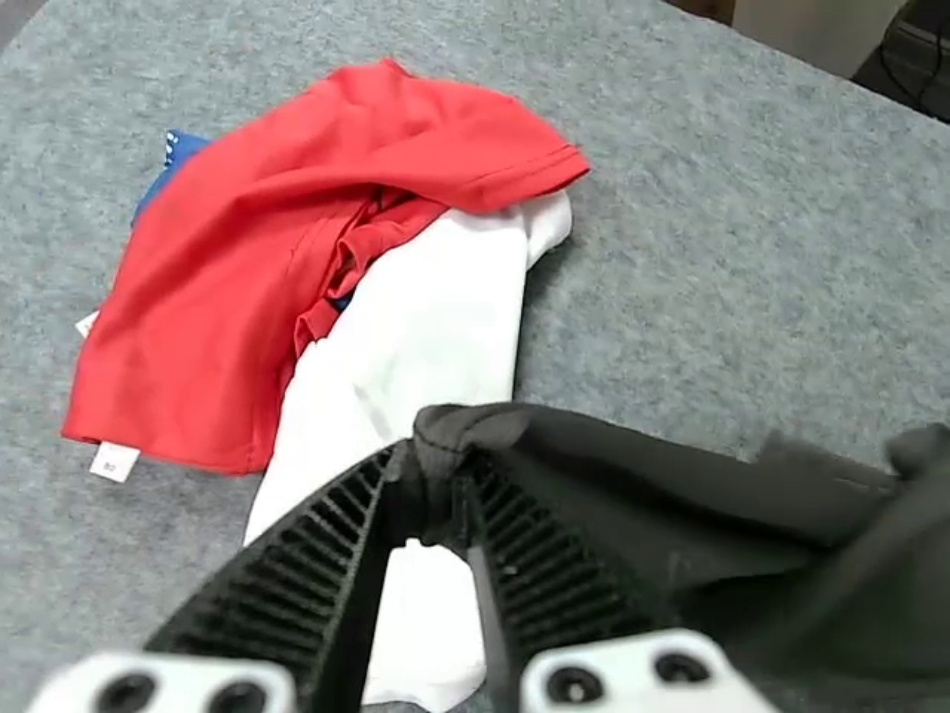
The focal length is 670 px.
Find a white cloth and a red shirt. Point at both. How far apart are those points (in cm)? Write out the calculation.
White cloth: pixel (423, 334), depth ≈ 32.9 cm
Red shirt: pixel (269, 226), depth ≈ 33.7 cm
Offset across the image ≈ 9.4 cm
Depth offset = 33.7 − 32.9 = 0.8 cm
Straight-line distance = √(offset across the image² + depth offset²) = √(9.4² + 0.8²) = 9.4 cm
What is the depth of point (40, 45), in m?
0.440
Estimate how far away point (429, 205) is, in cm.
34.5
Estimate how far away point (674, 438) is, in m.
0.347
